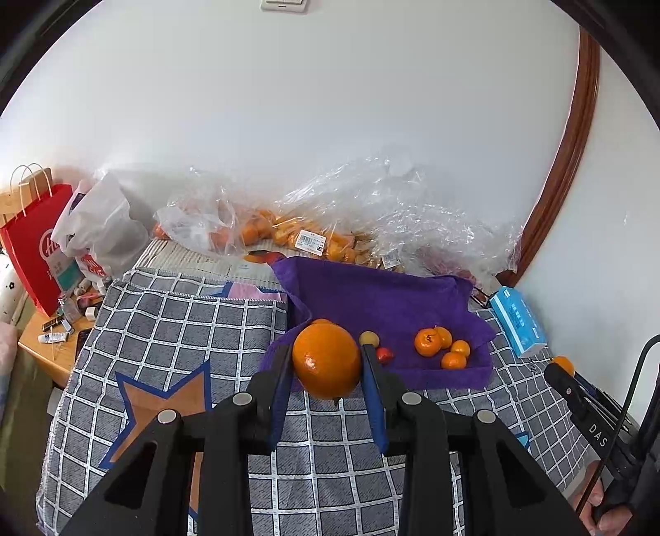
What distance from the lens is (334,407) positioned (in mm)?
275

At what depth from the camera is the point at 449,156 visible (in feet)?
1.525

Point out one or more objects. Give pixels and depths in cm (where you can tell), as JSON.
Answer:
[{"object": "red fruit", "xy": [383, 354]}, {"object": "purple towel", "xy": [371, 297], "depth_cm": 43.0}, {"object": "tangerine group", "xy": [441, 346], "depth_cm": 36.0}, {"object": "red paper bag", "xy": [32, 243]}]

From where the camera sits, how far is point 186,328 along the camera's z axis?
30.1 cm

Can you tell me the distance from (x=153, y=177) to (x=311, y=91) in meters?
0.394

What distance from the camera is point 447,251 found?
0.452 meters

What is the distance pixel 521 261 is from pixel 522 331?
0.356m

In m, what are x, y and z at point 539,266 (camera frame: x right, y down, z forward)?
(0.644, -0.062, 0.560)

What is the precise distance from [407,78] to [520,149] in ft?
1.163

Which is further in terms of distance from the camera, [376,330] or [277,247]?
[277,247]

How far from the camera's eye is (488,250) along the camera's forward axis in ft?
1.757

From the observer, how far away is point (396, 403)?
2.96 inches

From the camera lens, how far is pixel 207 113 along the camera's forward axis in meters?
0.380

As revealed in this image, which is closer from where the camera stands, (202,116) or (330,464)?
(330,464)

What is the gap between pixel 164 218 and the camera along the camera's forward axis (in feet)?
0.793

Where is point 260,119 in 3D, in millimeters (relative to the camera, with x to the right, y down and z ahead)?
(-126, -326, 406)

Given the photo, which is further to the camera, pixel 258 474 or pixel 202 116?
pixel 202 116

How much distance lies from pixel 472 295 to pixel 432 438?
0.529 meters
